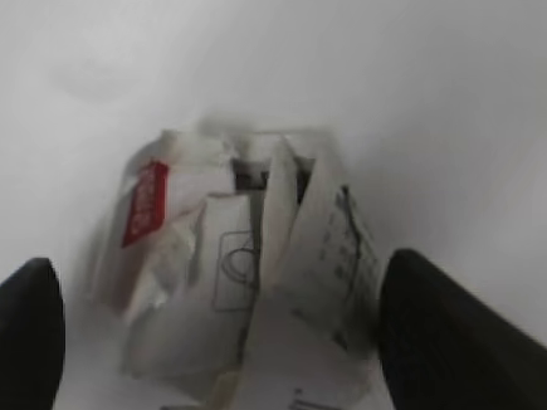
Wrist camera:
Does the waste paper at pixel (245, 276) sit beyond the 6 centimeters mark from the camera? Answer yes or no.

yes

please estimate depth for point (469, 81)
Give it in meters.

Close to 0.125 meters.

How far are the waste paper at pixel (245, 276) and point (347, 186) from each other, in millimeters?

Around 31 millimeters.

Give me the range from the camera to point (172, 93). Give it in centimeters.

It's roughly 12.3 centimeters from the lens.

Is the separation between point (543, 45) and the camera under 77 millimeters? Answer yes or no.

no

